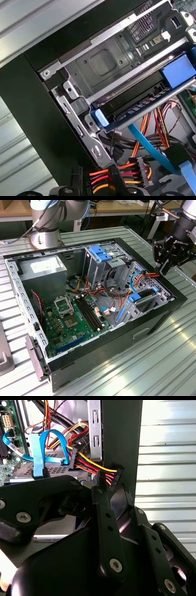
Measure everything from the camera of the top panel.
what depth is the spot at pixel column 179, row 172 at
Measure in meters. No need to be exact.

Estimated at 0.16 m.

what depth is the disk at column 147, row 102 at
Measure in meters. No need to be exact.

Estimated at 0.21 m.

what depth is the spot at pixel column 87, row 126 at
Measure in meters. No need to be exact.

Estimated at 0.20 m.

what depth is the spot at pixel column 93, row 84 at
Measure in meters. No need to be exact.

Estimated at 0.35 m.

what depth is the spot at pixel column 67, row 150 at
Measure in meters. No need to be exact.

Estimated at 0.18 m.

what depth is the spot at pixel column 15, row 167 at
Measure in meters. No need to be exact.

Estimated at 0.35 m.

